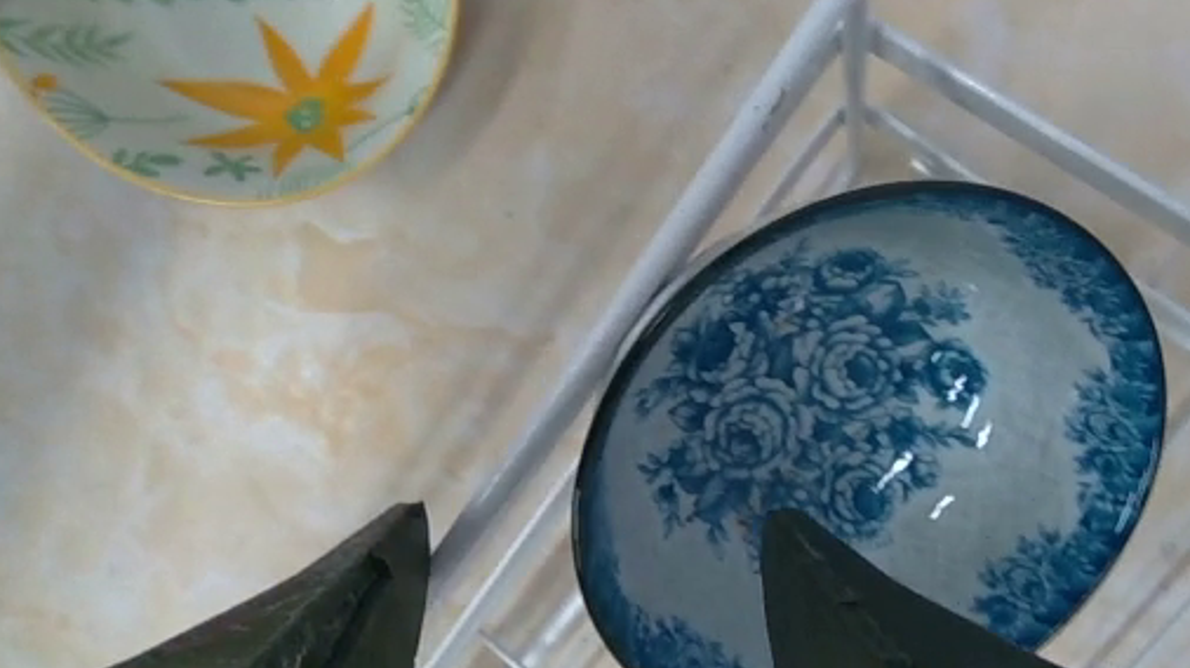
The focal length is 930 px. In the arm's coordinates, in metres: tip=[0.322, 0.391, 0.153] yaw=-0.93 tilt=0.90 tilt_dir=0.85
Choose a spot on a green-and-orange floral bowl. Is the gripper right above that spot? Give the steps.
Green-and-orange floral bowl: pixel (231, 29)
Going straight down, the gripper lands at: (660, 489)
Error right in the image: about -0.144 m
Error up in the image: about 0.133 m
Image right, in the arm's axes = (cos(yaw), sin(yaw)) = (cos(-0.93), sin(-0.93)) = (0.598, -0.802)
Image up, in the arm's axes = (-sin(yaw), cos(yaw)) = (0.802, 0.598)
Move = error right * image right + error up * image up = -0.144 * (0.598, -0.802) + 0.133 * (0.802, 0.598) = (0.021, 0.195) m
Goal = tip + move = (0.322, 0.391) + (0.021, 0.195) = (0.343, 0.586) m
Distance to move = sqrt(0.021^2 + 0.195^2) = 0.196 m
Lined up (within 0.02 m)? 0.196 >= 0.02, so no
